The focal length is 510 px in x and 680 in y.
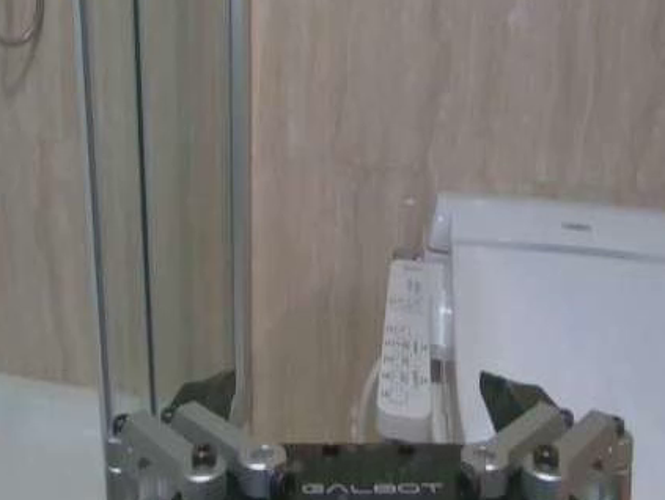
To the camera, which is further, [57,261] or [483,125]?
[57,261]

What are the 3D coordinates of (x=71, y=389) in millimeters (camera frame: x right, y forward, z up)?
(-608, 1217, -243)

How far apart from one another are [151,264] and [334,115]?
460 millimetres

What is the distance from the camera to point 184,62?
0.967 m

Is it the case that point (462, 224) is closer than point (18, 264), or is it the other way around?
point (462, 224)

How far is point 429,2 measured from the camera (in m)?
0.953

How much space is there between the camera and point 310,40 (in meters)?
1.005

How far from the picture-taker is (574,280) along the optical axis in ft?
2.270

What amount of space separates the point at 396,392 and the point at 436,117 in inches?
19.95

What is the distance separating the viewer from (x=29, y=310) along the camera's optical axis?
1.212 metres

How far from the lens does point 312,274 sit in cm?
111.3

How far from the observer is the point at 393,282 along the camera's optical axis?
0.811 meters

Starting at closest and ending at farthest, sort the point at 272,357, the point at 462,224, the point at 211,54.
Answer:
the point at 462,224 < the point at 211,54 < the point at 272,357

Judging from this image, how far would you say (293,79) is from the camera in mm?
1028

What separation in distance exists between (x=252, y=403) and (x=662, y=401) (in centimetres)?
82.5

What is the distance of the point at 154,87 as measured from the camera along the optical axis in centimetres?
94.3

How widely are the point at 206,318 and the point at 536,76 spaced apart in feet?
2.462

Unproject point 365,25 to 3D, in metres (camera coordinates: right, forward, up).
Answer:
(0.064, 0.981, 0.324)

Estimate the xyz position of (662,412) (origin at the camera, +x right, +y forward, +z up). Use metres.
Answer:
(0.363, 0.561, -0.134)

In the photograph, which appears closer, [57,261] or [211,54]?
[211,54]

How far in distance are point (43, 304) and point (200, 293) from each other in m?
0.420

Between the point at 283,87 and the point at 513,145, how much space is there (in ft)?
1.518

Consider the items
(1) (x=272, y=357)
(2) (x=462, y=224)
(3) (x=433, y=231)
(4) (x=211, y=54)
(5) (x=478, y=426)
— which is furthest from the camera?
(1) (x=272, y=357)
